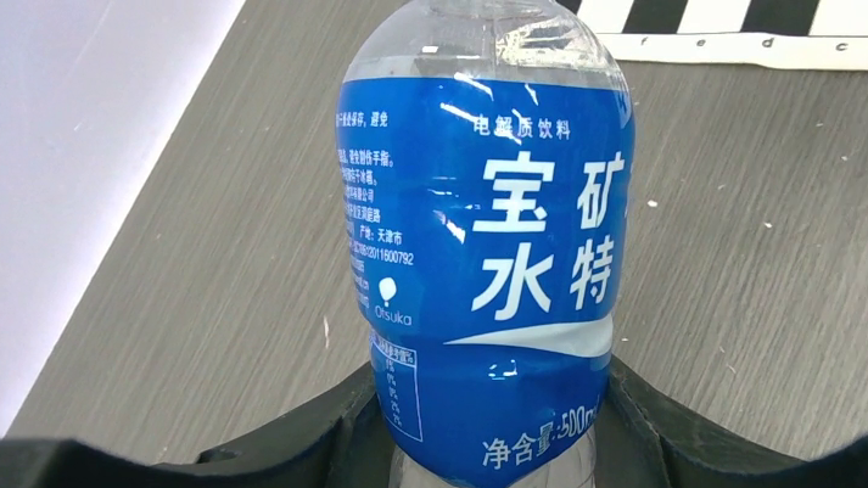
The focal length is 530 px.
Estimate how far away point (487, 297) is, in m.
0.084
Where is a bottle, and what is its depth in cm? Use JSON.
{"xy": [485, 116], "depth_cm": 7.7}
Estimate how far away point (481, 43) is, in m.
0.082
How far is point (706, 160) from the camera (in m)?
0.296
